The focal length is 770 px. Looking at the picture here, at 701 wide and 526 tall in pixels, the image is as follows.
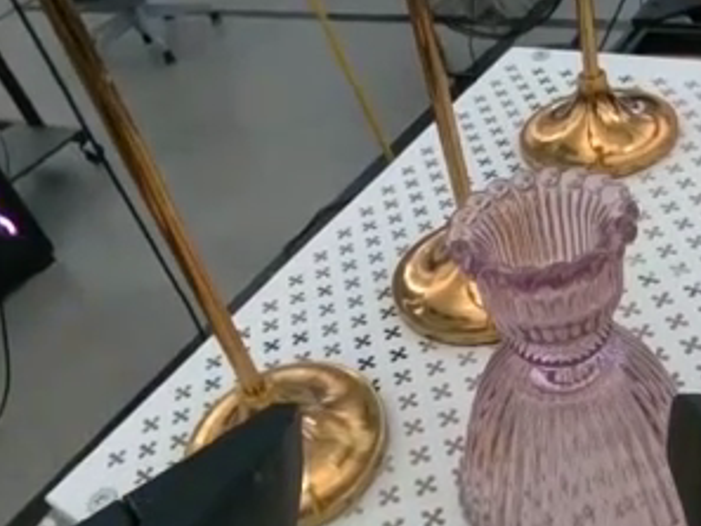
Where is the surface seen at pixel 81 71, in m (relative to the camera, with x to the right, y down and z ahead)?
(-0.056, -0.040, 0.167)

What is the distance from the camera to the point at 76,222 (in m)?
2.52

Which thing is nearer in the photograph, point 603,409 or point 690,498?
point 690,498

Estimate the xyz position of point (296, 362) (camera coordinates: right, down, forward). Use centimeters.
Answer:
(-1.8, 3.4, 26.3)

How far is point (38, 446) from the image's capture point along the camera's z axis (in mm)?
1763

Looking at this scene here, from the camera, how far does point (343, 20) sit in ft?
10.52

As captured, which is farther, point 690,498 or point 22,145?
point 22,145

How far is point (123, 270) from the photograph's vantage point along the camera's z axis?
223.0 centimetres

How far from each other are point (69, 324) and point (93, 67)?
6.769ft

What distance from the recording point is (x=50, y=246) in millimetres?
2386

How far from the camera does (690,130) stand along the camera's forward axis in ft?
1.02

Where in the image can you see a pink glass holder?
(567, 388)

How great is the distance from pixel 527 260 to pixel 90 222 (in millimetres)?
2493

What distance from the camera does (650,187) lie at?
0.956ft

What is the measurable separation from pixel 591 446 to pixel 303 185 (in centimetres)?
216.4

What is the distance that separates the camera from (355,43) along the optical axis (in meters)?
3.01

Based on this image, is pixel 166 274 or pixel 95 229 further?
pixel 95 229

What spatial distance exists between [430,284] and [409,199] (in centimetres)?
6.8
